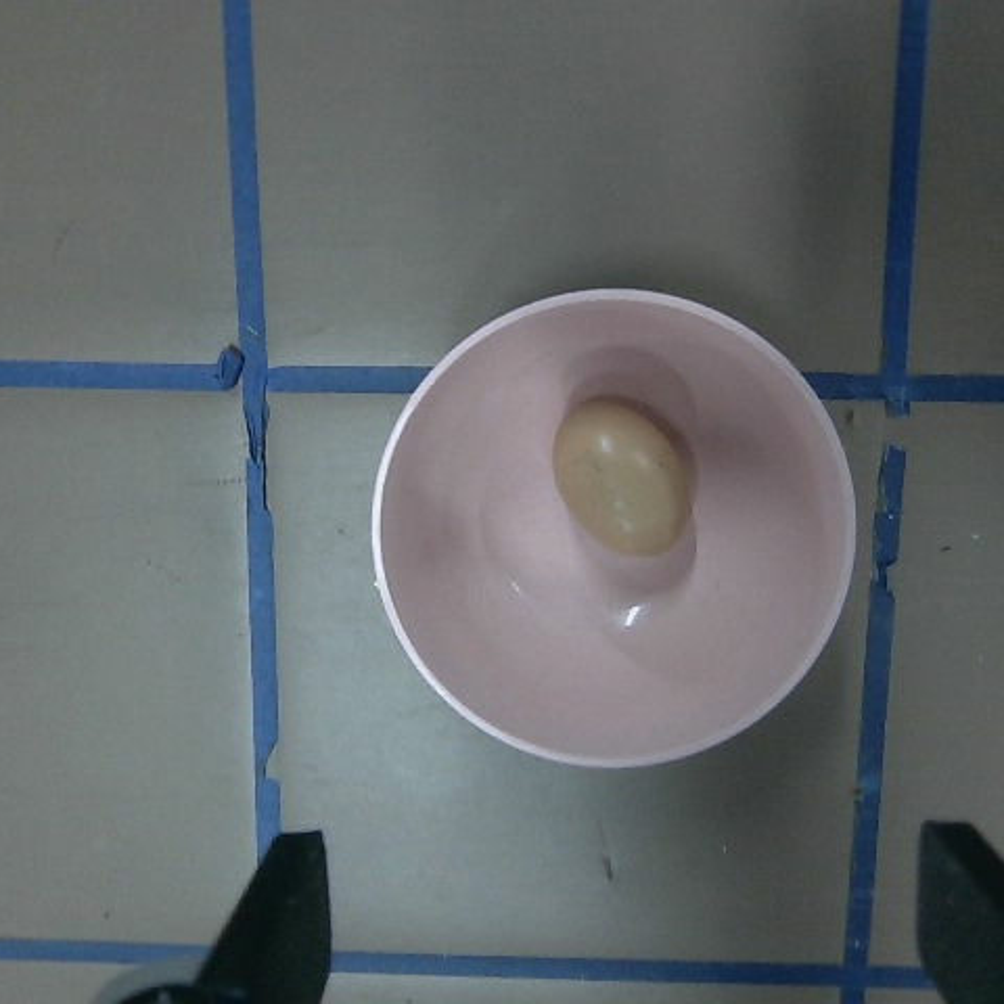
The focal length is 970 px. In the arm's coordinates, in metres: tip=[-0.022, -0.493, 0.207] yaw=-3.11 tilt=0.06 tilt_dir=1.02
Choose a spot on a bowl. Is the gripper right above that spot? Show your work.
Bowl: at (588, 653)
Where the gripper would land: (591, 575)
Gap right in the picture ≈ -0.001 m
Gap up in the picture ≈ -0.027 m
Picture right, in the arm's axes = (cos(yaw), sin(yaw)) = (cos(-3.11), sin(-3.11)) = (-1.000, -0.032)
Picture up, in the arm's axes = (-sin(yaw), cos(yaw)) = (0.032, -1.000)
Move = gap right · picture right + gap up · picture up = -0.001 · (-1.000, -0.032) + (-0.027) · (0.032, -1.000) = (0.000, 0.027) m
Goal = tip + move = (-0.022, -0.493) + (0.000, 0.027) = (-0.022, -0.466) m
Distance to move = √(0.000² + 0.027²) = 0.027 m
Lined up (within 0.02 m)? 0.027 ≥ 0.02, so no
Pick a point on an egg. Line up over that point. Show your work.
Egg: at (622, 471)
Where the gripper would land: (591, 575)
Gap right in the picture ≈ 0.009 m
Gap up in the picture ≈ 0.044 m
Picture right, in the arm's axes = (cos(yaw), sin(yaw)) = (cos(-3.11), sin(-3.11)) = (-1.000, -0.032)
Picture up, in the arm's axes = (-sin(yaw), cos(yaw)) = (0.032, -1.000)
Move = gap right · picture right + gap up · picture up = 0.009 · (-1.000, -0.032) + 0.044 · (0.032, -1.000) = (-0.008, -0.044) m
Goal = tip + move = (-0.022, -0.493) + (-0.008, -0.044) = (-0.030, -0.537) m
Distance to move = √((-0.008)² + (-0.044)²) = 0.045 m
Lined up before moving (within 0.02 m)? 0.045 ≥ 0.02, so no
